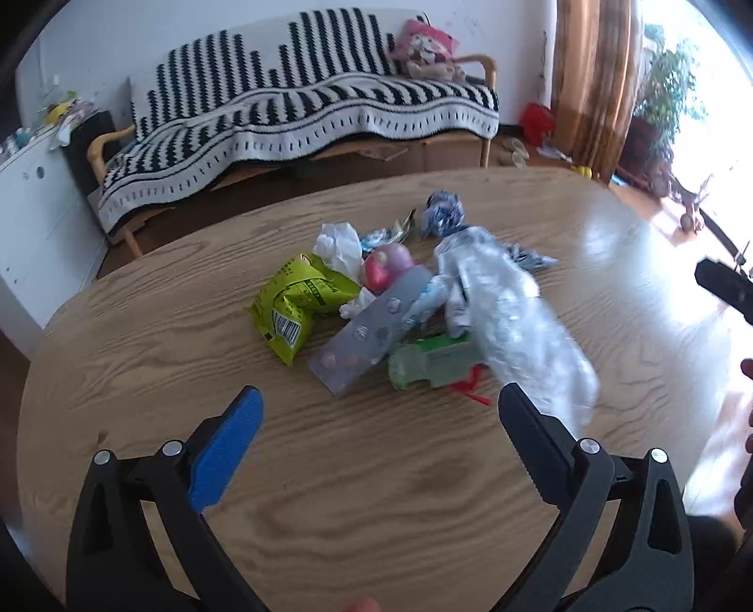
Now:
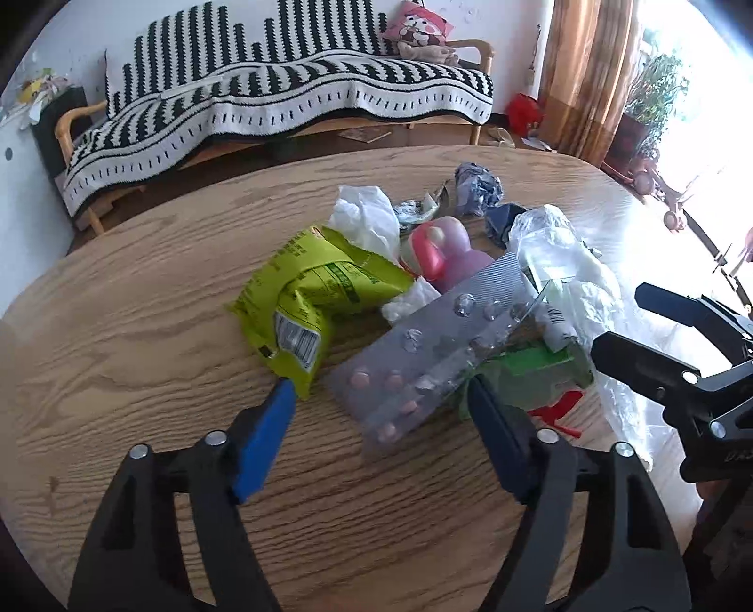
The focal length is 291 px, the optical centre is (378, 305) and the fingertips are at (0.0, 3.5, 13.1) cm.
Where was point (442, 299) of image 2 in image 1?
[376, 303]
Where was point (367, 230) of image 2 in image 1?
[336, 256]
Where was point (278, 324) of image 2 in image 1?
[275, 318]
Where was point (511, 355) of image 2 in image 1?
[425, 341]
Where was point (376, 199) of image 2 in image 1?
[346, 232]
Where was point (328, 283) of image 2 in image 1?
[303, 292]
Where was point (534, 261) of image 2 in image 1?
[466, 271]
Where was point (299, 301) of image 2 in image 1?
[286, 303]
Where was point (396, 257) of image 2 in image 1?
[354, 274]
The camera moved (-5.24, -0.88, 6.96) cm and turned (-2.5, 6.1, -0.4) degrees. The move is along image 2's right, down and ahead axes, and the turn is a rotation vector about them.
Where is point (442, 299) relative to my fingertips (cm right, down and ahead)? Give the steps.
Match in image 1: (376, 303)
Lens distortion: small
Without the rotation = (376, 303) rotated by (2.5, -6.1, 0.4) degrees = (345, 290)
Disparity in x = 345 - 442 = -97 px
Pixels from centre = 345 - 378 = -33 px
Depth = (focal length × move right - pixels from centre × move ahead) / disparity = (291 × (-5.24) - (-33) × 6.96) / (-97) = (-1524.84 - (-229.68)) / (-97) = -1295.16 / (-97) = 13.4 cm
Right of the camera = (x - centre x) × depth / focal length = (442 - 378) × 13.4 / 291 = 2.9 cm
Down from the camera = (y - centre y) × depth / focal length = (299 - 305) × 13.4 / 291 = -0.3 cm
From the fingertips = (right, down, depth) - fingertips = (2.9, -0.3, 13.4) - (0.0, 3.5, 13.1) = (2.9, -3.8, 0.3) cm
Would closing now pinch that exact spot? no
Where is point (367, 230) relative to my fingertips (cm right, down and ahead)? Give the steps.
Match in image 1: (336, 256)
Lens distortion: small
Without the rotation = (336, 256) rotated by (2.5, -6.1, 0.4) degrees = (304, 241)
Disparity in x = 304 - 367 = -63 px
Pixels from centre = 304 - 378 = -74 px
Depth = (focal length × move right - pixels from centre × move ahead) / disparity = (291 × (-5.24) - (-74) × 6.96) / (-63) = (-1524.84 - (-515.04)) / (-63) = -1009.8 / (-63) = 16.0 cm
Right of the camera = (x - centre x) × depth / focal length = (367 - 378) × 16.0 / 291 = -0.6 cm
Down from the camera = (y - centre y) × depth / focal length = (230 - 305) × 16.0 / 291 = -4.1 cm
From the fingertips = (right, down, depth) - fingertips = (-0.6, -4.1, 16.0) - (0.0, 3.5, 13.1) = (-0.6, -7.6, 2.9) cm
Would closing now pinch that exact spot? no
